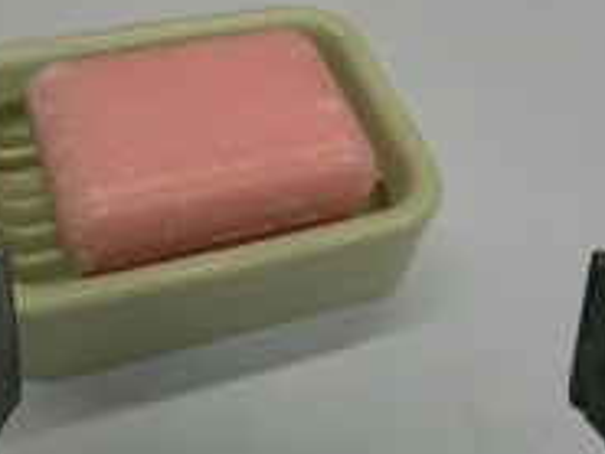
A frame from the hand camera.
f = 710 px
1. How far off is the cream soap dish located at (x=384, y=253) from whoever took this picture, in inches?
Somewhere near 7.2 in.
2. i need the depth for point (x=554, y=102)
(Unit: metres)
Approximately 0.262 m.
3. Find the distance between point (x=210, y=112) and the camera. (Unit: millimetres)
The camera is 168 mm from point (x=210, y=112).
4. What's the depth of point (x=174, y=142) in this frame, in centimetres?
About 16.2 cm.
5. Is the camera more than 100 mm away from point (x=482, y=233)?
yes
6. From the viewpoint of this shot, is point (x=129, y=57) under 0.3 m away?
yes
